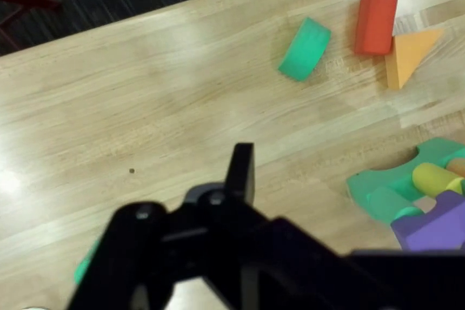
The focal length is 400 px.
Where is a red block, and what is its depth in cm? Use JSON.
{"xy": [378, 3], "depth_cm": 50.4}
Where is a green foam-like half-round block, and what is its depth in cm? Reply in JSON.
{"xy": [310, 41], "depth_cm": 49.5}
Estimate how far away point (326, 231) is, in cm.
57.5
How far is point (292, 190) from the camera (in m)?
0.56
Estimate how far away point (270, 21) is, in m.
0.52
